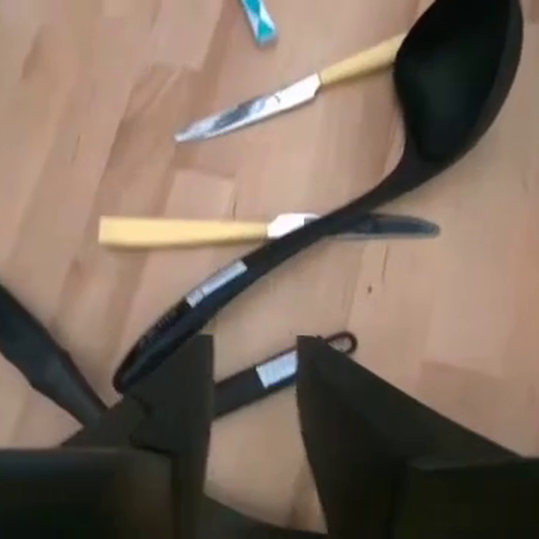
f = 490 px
1. teleop check: sideways distance from claw to the black handle at pixel (x=8, y=324)? Measure in centimeters. Positive means right.
-13.9
2. Going 8.7cm along the direction the fingers point: short of the black-handled utensil at pixel (x=457, y=57) still? Yes or no?
yes
3. Robot, how far forward along the gripper's axis is the black handle at pixel (x=8, y=324) from your fingertips? Measure in centimeters.
17.2
4. With depth held fixed, what translation aligns the gripper with the black-handled utensil at pixel (x=457, y=57)? Measure in centimeters. Positive means right and up.
(13.0, 7.4)
